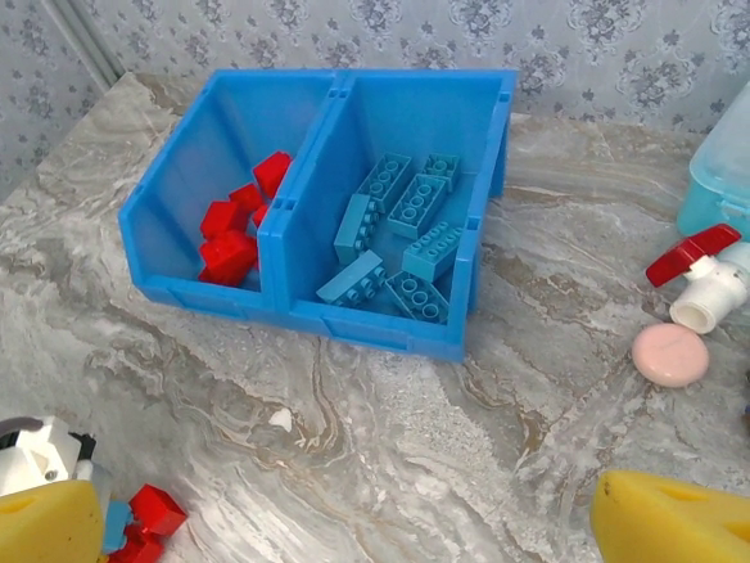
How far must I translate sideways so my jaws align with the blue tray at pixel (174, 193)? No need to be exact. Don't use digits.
Left by six inches

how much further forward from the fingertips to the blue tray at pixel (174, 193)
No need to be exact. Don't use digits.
Sixteen inches

